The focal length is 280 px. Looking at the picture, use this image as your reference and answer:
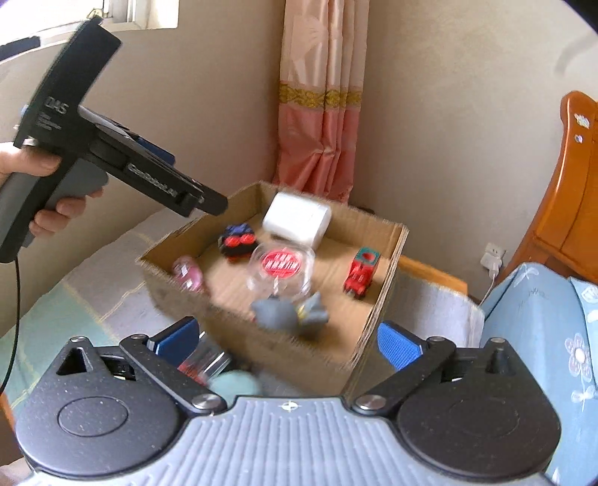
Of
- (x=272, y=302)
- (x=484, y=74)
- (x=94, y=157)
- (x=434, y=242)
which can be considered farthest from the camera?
(x=434, y=242)

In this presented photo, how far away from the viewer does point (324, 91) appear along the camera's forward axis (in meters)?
0.634

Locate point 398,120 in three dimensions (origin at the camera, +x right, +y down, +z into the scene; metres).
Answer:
(0.395, -0.490, 0.863)

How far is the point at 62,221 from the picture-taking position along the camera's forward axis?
0.153 meters

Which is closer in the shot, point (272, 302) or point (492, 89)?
point (272, 302)

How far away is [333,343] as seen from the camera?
289 millimetres

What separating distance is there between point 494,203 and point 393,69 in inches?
23.88

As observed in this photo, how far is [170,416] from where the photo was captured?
0.049 meters

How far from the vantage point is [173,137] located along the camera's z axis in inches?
20.40

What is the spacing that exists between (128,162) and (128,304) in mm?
260

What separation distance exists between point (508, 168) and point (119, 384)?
1.101 meters

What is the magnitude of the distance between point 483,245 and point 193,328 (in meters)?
1.142

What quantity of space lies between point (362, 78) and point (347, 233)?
571 millimetres

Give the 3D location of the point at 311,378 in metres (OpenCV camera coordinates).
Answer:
(0.020, 0.110, 0.235)

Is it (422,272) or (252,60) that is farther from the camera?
(252,60)

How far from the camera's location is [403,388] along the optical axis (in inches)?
2.39

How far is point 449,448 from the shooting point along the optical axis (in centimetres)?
3.6

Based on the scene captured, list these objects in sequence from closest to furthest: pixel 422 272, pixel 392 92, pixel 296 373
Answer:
pixel 296 373, pixel 422 272, pixel 392 92

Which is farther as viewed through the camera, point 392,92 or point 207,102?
point 392,92

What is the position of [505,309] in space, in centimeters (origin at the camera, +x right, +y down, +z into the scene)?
(68.6, 16.6, 67.4)

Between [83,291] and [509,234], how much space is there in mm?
1262

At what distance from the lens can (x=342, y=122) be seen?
0.746m

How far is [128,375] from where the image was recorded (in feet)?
0.257
